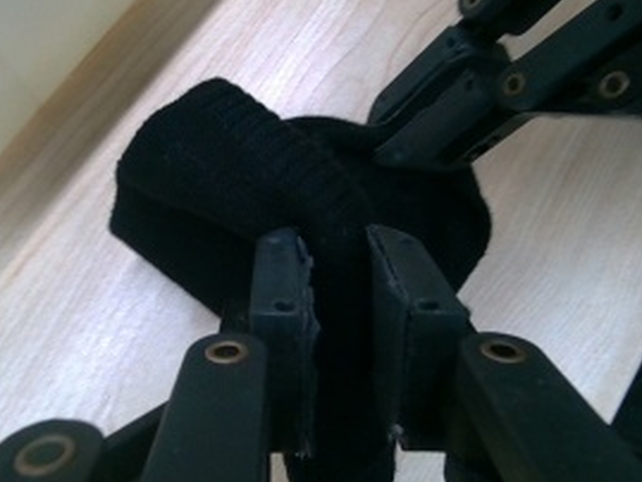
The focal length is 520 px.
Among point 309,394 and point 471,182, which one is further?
point 471,182

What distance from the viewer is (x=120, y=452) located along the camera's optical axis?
0.197 feet

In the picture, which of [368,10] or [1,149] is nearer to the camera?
[1,149]

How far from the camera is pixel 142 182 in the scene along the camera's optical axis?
110mm

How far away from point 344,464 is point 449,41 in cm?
10.7

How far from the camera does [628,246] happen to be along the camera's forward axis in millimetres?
187

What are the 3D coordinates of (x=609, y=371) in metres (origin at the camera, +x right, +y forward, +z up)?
(0.095, 0.177, -0.043)

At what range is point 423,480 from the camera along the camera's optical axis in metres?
0.162

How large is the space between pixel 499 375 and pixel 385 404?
1.02 inches

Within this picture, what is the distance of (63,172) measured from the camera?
0.531 ft

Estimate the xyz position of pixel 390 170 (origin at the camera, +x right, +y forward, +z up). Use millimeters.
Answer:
(19, 149, 20)

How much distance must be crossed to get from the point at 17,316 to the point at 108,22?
99 millimetres

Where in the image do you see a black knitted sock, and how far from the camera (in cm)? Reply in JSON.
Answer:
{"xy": [301, 194], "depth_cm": 9.6}

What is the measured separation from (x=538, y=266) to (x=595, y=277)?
0.067 feet

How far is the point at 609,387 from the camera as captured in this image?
0.578ft

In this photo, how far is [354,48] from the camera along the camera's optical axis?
0.186m

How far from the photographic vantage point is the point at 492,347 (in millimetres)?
73

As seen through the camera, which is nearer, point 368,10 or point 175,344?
point 175,344
